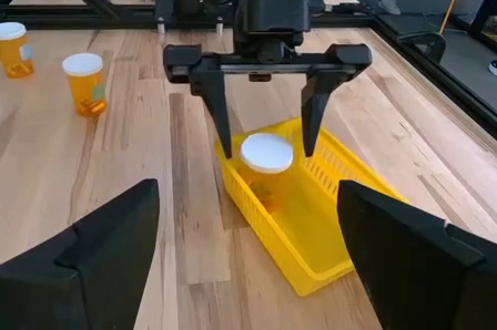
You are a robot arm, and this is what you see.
I'd like the distance from the camera to the white cap near column 265, row 148.

31.3 centimeters

Am I right that the white cap near column 265, row 148 is wider than 10 centimeters? True or false?

False

